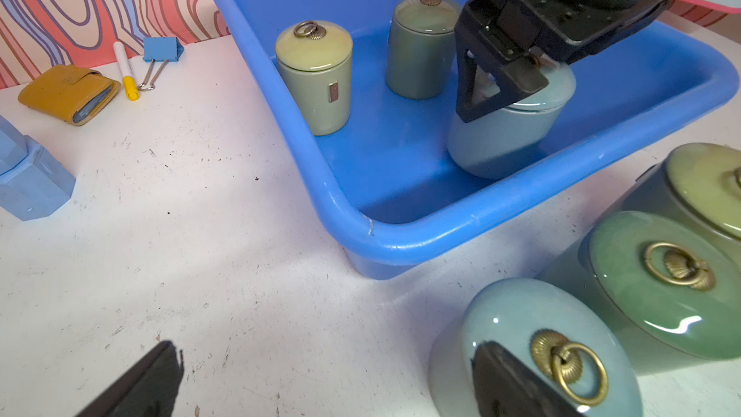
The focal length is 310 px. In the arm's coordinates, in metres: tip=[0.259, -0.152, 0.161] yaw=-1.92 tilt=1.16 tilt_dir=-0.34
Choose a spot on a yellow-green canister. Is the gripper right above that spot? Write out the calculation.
Yellow-green canister: at (315, 73)
Going straight down, the gripper lands at: (332, 414)
Gap right in the image ≈ -0.010 m
Gap up in the image ≈ 0.241 m
Image right, in the arm's axes = (cos(yaw), sin(yaw)) = (cos(-1.92), sin(-1.92)) = (-0.342, -0.940)
Image up, in the arm's axes = (-sin(yaw), cos(yaw)) = (0.940, -0.342)
Move = gap right · image right + gap up · image up = -0.010 · (-0.342, -0.940) + 0.241 · (0.940, -0.342) = (0.230, -0.073) m
Goal = tip + move = (0.259, -0.152) + (0.230, -0.073) = (0.489, -0.225) m
Distance to move = √(0.230² + (-0.073)²) = 0.241 m
Lined up (within 0.02 m)? 0.241 ≥ 0.02, so no
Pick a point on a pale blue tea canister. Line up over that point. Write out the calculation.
Pale blue tea canister: at (505, 141)
Going straight down, the gripper lands at: (332, 414)
Gap right in the image ≈ 0.148 m
Gap up in the image ≈ 0.169 m
Image right, in the arm's axes = (cos(yaw), sin(yaw)) = (cos(-1.92), sin(-1.92)) = (-0.342, -0.940)
Image up, in the arm's axes = (-sin(yaw), cos(yaw)) = (0.940, -0.342)
Move = gap right · image right + gap up · image up = 0.148 · (-0.342, -0.940) + 0.169 · (0.940, -0.342) = (0.108, -0.197) m
Goal = tip + move = (0.259, -0.152) + (0.108, -0.197) = (0.367, -0.349) m
Distance to move = √(0.108² + (-0.197)²) = 0.225 m
Lined up to begin with (within 0.02 m)? 0.225 ≥ 0.02, so no
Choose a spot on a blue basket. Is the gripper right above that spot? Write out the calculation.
Blue basket: at (360, 223)
Going straight down, the gripper lands at: (332, 414)
Gap right in the image ≈ 0.016 m
Gap up in the image ≈ 0.060 m
Image right, in the arm's axes = (cos(yaw), sin(yaw)) = (cos(-1.92), sin(-1.92)) = (-0.342, -0.940)
Image up, in the arm's axes = (-sin(yaw), cos(yaw)) = (0.940, -0.342)
Move = gap right · image right + gap up · image up = 0.016 · (-0.342, -0.940) + 0.060 · (0.940, -0.342) = (0.051, -0.036) m
Goal = tip + move = (0.259, -0.152) + (0.051, -0.036) = (0.310, -0.188) m
Distance to move = √(0.051² + (-0.036)²) = 0.062 m
Lined up (within 0.02 m)? 0.062 ≥ 0.02, so no
